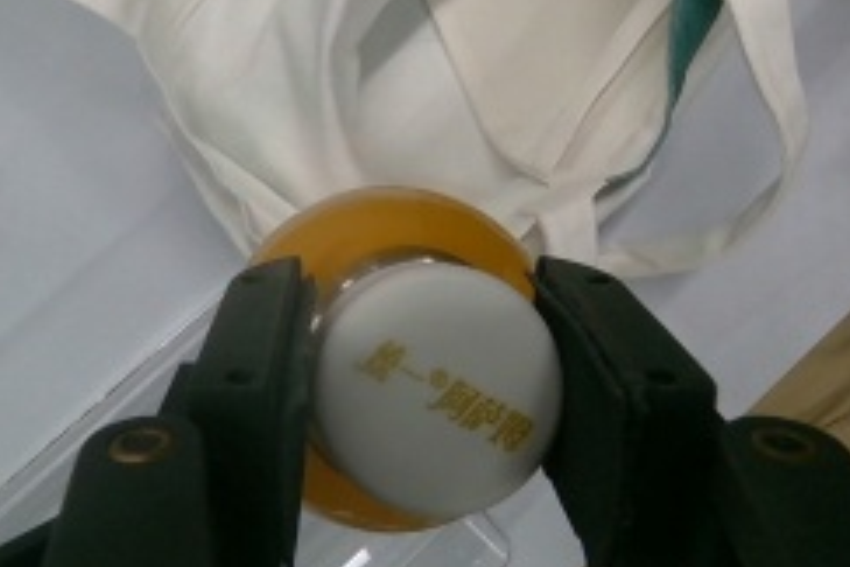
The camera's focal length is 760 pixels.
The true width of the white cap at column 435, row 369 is 1.1 inches.
